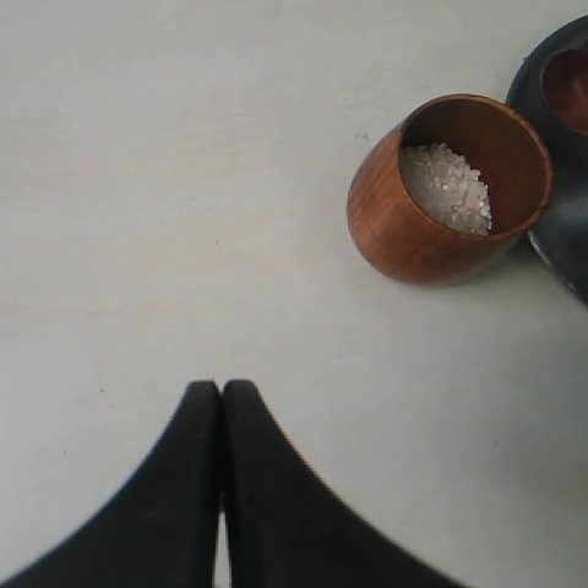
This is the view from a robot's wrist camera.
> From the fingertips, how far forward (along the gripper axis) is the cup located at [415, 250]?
Projected onto the approach axis, the distance from the fingertips to the cup located at [415, 250] comes to 143 mm.
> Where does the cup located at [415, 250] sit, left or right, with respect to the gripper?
To grasp the cup located at [415, 250], the jaws have to slide right.
